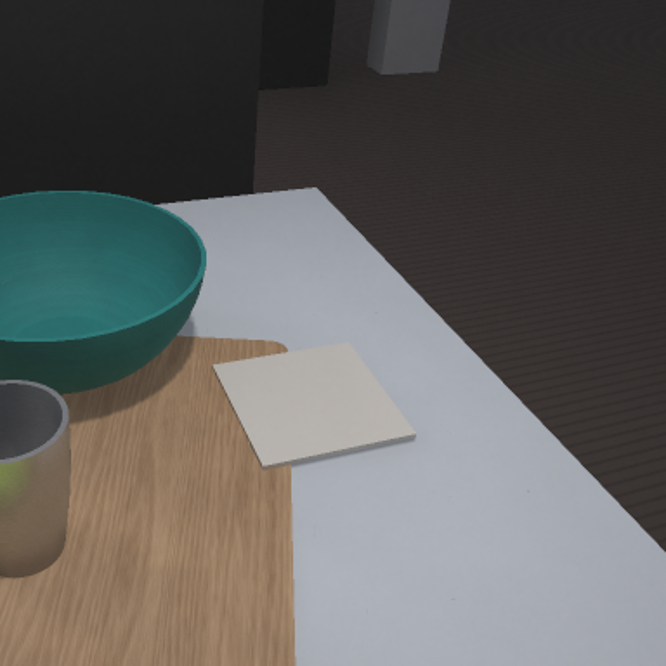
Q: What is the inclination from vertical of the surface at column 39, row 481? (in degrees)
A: 3
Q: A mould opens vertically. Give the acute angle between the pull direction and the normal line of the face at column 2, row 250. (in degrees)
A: 63
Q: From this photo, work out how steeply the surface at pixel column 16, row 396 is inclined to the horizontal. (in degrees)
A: 89
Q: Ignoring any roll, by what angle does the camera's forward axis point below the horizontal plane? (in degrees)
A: 34
